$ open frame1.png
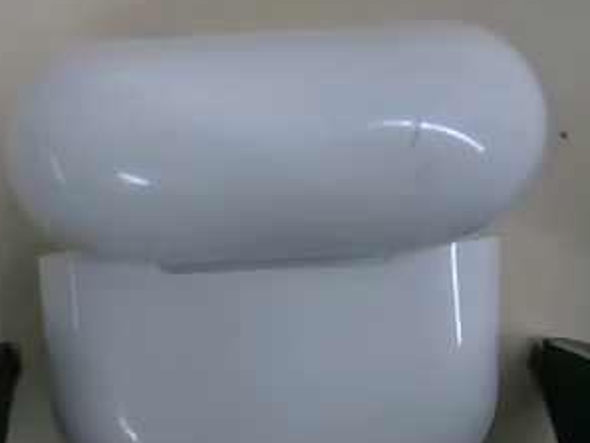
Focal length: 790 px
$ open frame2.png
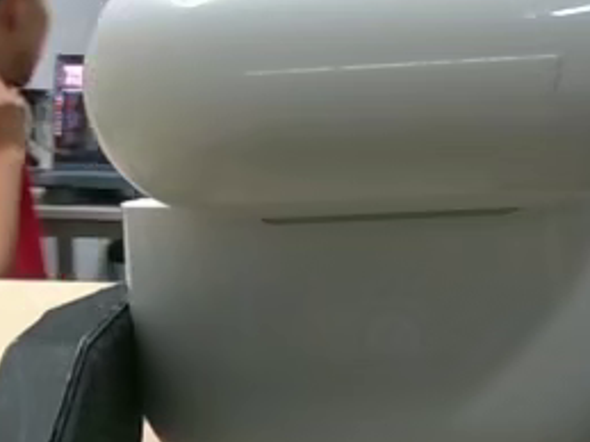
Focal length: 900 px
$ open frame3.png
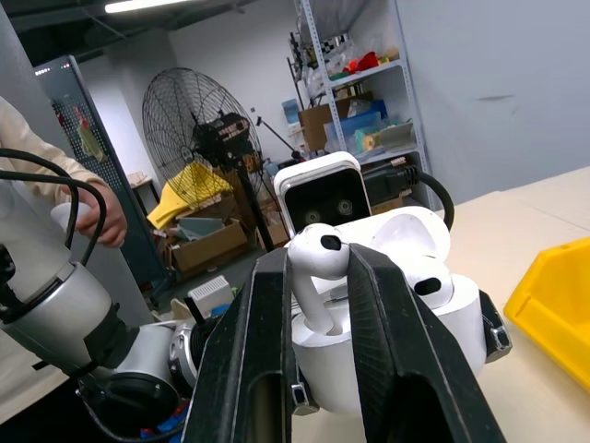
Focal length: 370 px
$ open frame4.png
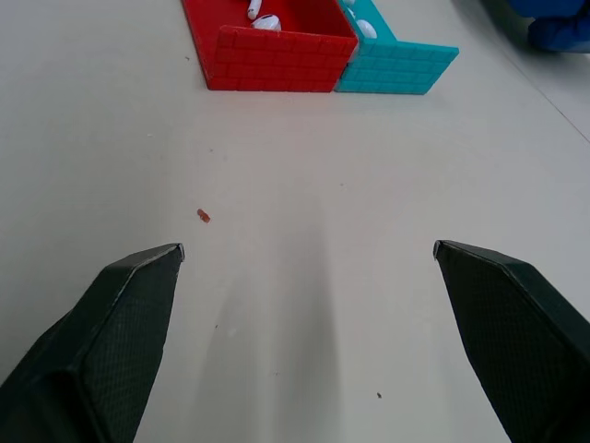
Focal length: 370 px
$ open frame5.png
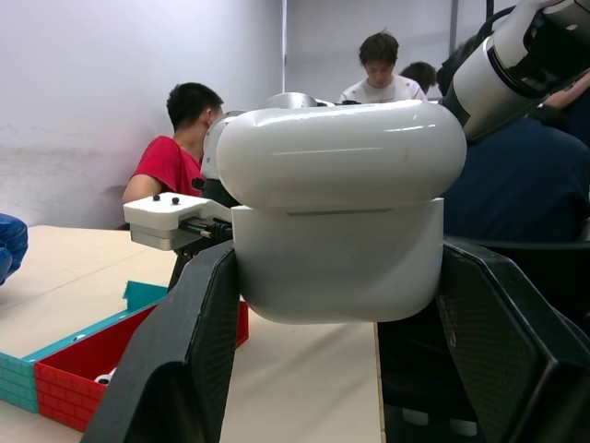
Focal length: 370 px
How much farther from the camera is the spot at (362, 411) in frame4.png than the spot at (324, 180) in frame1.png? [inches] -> 2.3 inches
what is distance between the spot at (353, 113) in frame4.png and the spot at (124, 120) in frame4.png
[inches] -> 5.2 inches
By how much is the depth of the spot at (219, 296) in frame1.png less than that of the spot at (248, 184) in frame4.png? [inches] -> 3.4 inches
